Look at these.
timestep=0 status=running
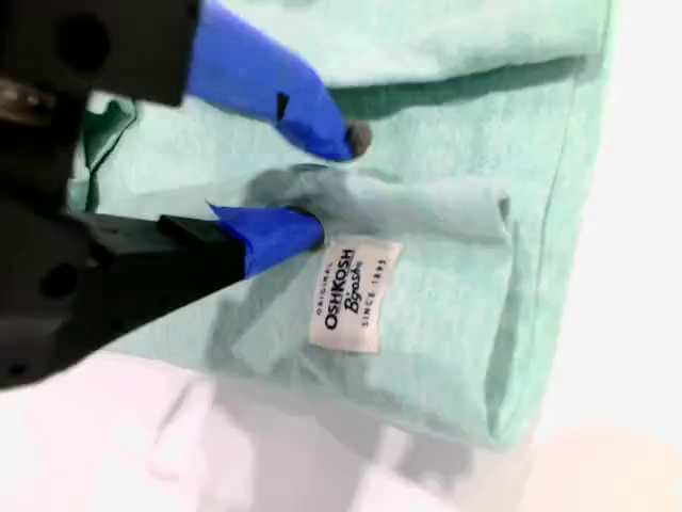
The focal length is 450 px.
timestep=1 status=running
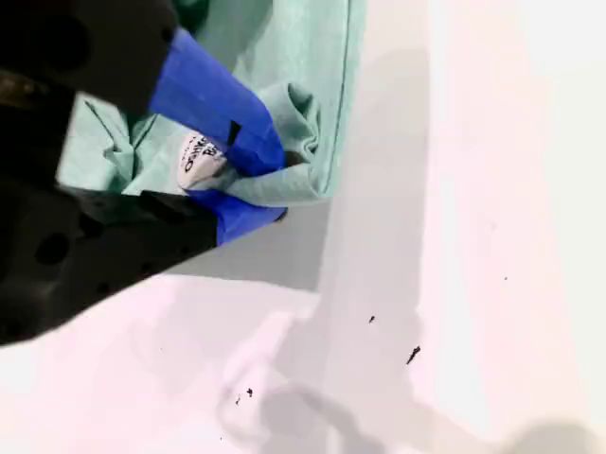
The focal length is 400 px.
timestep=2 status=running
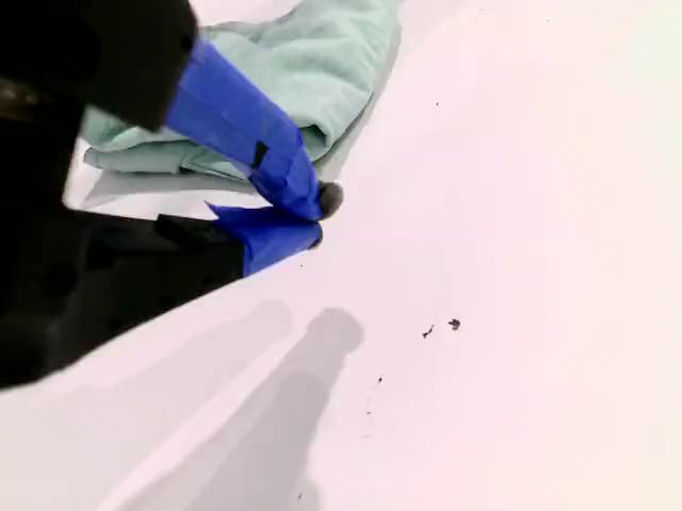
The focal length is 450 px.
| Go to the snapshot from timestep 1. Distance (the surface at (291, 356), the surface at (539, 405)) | 86 mm |
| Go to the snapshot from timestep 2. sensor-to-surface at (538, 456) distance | 98 mm |
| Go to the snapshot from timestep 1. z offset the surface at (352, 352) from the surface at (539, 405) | 30 mm |
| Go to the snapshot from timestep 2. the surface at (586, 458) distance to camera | 95 mm |
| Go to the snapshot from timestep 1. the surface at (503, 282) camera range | 125 mm |
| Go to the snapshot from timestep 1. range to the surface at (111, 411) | 219 mm |
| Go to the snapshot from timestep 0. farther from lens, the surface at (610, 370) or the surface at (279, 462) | the surface at (279, 462) |
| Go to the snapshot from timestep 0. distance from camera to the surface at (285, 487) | 134 mm |
